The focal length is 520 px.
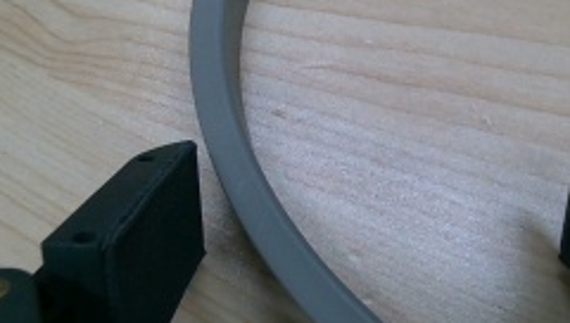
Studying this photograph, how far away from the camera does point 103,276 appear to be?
0.208 ft

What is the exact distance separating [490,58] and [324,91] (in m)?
0.04

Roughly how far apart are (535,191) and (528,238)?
0.01m

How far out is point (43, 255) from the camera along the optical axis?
0.06 meters

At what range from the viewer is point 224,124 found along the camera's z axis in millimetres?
103

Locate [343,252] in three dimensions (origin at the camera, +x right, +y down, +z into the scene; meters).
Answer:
(0.012, 0.018, 0.105)

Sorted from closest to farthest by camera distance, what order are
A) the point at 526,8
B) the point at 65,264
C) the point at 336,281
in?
1. the point at 65,264
2. the point at 336,281
3. the point at 526,8

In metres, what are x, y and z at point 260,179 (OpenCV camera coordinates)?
(-0.004, 0.003, 0.095)

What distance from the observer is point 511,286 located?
0.321ft

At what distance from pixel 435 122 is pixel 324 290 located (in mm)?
52

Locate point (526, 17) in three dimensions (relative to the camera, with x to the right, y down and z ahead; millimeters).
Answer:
(63, -38, 127)

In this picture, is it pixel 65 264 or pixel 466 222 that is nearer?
pixel 65 264

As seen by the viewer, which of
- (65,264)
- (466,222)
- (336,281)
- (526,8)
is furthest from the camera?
(526,8)

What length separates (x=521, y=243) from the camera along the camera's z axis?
10.1 cm

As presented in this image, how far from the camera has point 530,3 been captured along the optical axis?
0.425 ft

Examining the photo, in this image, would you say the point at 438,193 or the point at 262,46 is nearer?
the point at 438,193

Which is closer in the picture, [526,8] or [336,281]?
[336,281]

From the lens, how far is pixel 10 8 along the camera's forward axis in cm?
14.4

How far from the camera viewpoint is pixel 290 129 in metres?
0.12

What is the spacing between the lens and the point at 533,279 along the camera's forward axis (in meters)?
0.10

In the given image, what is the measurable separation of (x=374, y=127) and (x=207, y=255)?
0.150 feet

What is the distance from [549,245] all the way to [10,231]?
111 mm

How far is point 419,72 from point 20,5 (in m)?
0.11
